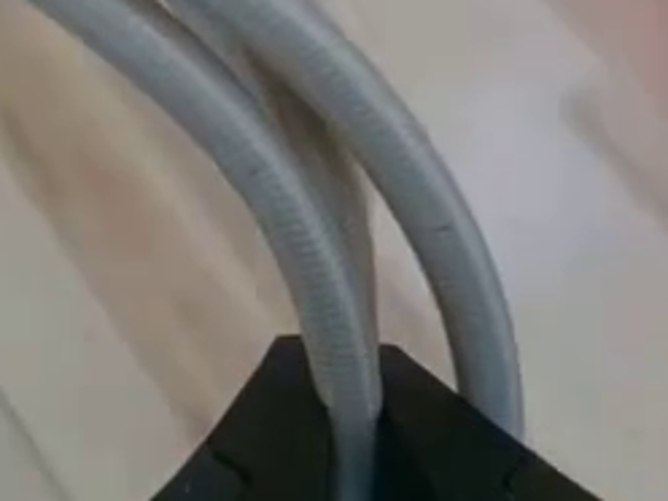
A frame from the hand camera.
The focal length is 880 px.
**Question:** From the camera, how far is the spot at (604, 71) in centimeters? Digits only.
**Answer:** 28.2

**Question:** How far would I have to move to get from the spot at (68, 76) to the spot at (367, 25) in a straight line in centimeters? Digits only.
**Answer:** 10.4

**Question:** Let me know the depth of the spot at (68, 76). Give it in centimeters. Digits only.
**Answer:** 29.9

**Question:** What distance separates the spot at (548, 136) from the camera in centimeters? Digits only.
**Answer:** 28.1

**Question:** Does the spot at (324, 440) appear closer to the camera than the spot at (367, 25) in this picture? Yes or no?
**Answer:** yes

